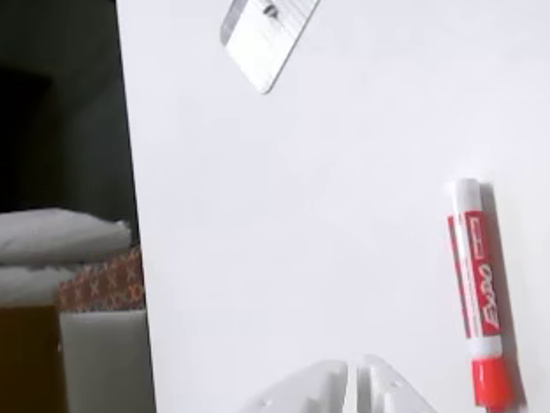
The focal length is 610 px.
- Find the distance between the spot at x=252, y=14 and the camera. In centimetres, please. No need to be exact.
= 47
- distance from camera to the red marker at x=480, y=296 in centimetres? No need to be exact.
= 29
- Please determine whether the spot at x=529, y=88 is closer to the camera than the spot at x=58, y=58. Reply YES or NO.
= YES
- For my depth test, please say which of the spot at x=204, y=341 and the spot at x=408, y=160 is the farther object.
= spot at x=204, y=341
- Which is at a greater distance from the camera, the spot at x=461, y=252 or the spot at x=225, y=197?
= spot at x=225, y=197
